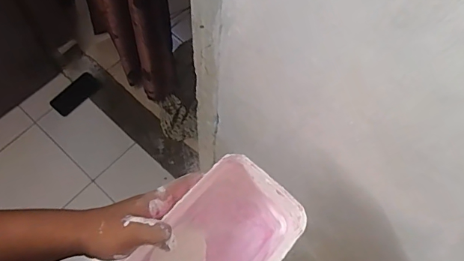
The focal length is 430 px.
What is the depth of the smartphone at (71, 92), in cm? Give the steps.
Opposite edges: (55, 110), (95, 77)
True size parallel to the image plane: about 18.1 cm
Size in pixels = sqrt((95 - 55)^2 + (110 - 77)^2) = 52 px
Depth = focal length * true size / size in pixels = 430 * 18.1 / 52 = 149.7 cm
